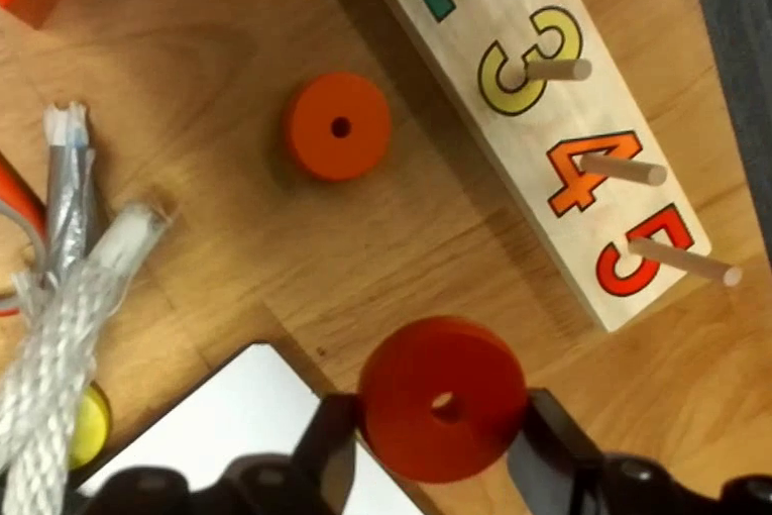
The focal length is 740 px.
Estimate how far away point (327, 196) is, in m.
0.274
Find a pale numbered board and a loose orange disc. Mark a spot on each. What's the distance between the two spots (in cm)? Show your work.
Pale numbered board: at (520, 143), depth ≈ 27.0 cm
Loose orange disc: at (339, 127), depth ≈ 26.2 cm
Difference across the image ≈ 6.6 cm
Depth difference = 27.0 - 26.2 = 0.8 cm
Total distance = sqrt(difference across the image^2 + depth difference^2) = sqrt(6.6^2 + 0.8^2) = 6.6 cm
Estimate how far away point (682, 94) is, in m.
0.288
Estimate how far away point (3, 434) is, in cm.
22.5
